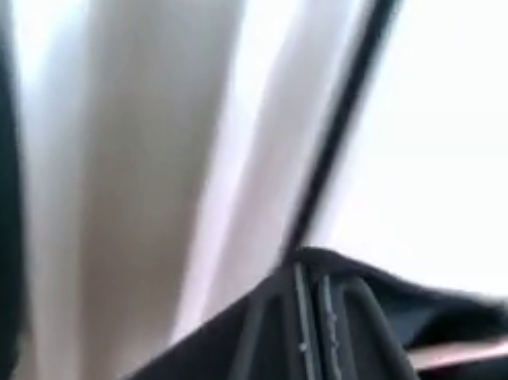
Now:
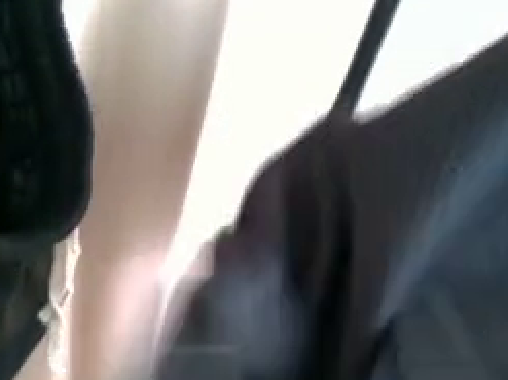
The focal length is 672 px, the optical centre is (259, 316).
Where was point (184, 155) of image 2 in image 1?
[180, 235]
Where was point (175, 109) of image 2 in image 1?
[169, 192]
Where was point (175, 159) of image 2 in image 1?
[172, 239]
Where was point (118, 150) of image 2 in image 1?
[110, 226]
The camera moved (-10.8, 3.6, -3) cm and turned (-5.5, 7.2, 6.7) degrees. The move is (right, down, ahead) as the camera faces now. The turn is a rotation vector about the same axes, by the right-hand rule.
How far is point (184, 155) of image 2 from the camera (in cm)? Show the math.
In image 1: (180, 235)
Lens distortion: small
Without the rotation = (180, 235) rotated by (5.5, -7.2, -6.7) degrees = (78, 181)
Disparity in x = 78 − 184 = -106 px
Pixels from centre = 78 − 259 = -181 px
Depth = (focal length × move right − pixels from centre × move ahead) / disparity = (672 × (-10.8) − (-181) × (-3)) / (-106) = (-7257.6 − 543) / (-106) = -7800.6 / (-106) = 73.6 cm
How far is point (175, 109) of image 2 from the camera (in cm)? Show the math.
In image 1: (169, 192)
Lens distortion: small
Without the rotation = (169, 192) rotated by (5.5, -7.2, -6.7) degrees = (60, 137)
Disparity in x = 60 − 175 = -115 px
Pixels from centre = 60 − 259 = -199 px
Depth = (focal length × move right − pixels from centre × move ahead) / disparity = (672 × (-10.8) − (-199) × (-3)) / (-115) = (-7257.6 − 597) / (-115) = -7854.6 / (-115) = 68.3 cm
